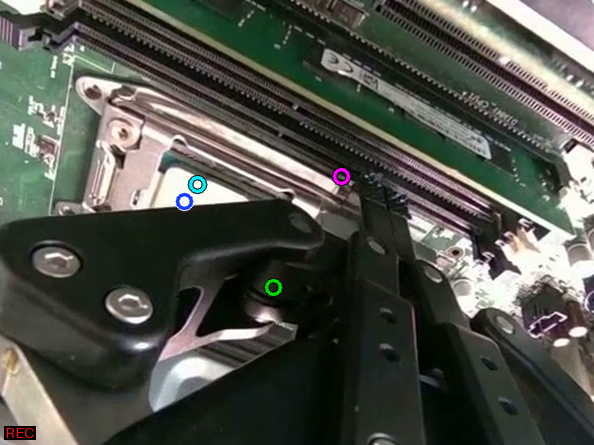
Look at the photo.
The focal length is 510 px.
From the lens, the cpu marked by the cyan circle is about 16.2 cm away.
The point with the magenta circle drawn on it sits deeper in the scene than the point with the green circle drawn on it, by 4.5 cm.
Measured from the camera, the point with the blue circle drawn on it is 16.8 cm away.
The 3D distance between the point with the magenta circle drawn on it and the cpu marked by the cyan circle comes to 4.5 cm.
